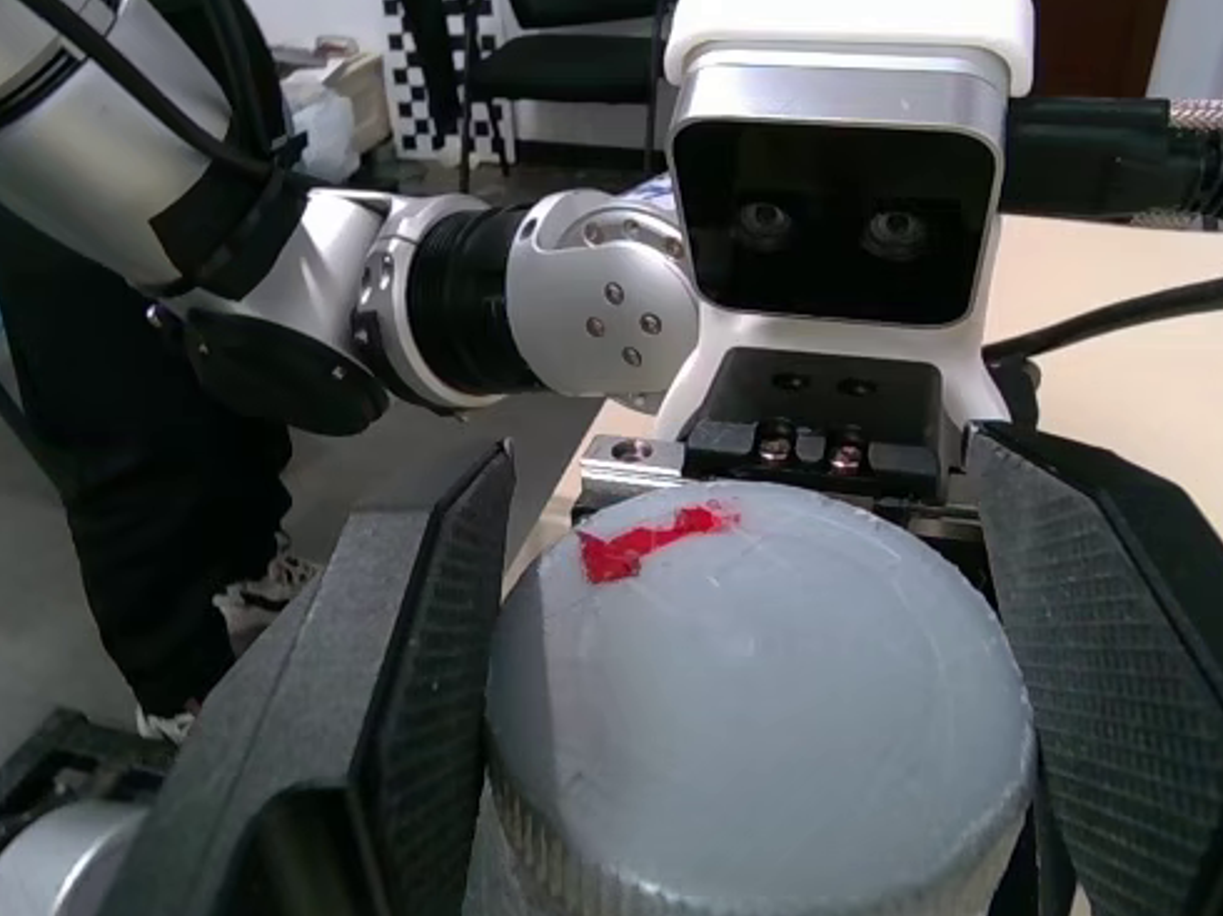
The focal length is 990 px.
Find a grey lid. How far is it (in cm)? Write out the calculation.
Pixel: (755, 712)
Opposite edges: (487, 730), (1032, 730)
Span in the image = 1032 - 487 = 545 px
Real span ≈ 4.4 cm
Distance from the camera = focal length × real span / span in the image = 990 × 4.4 / 545 = 8.0 cm
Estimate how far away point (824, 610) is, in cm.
8.8
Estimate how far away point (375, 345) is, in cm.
29.7
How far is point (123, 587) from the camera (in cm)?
108.5
